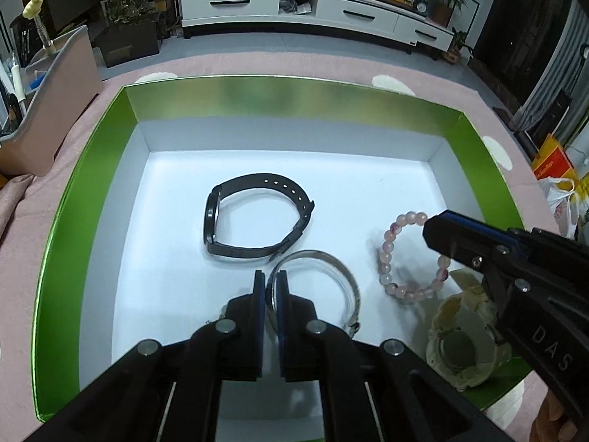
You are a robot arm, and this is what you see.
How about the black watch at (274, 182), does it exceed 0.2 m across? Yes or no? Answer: No
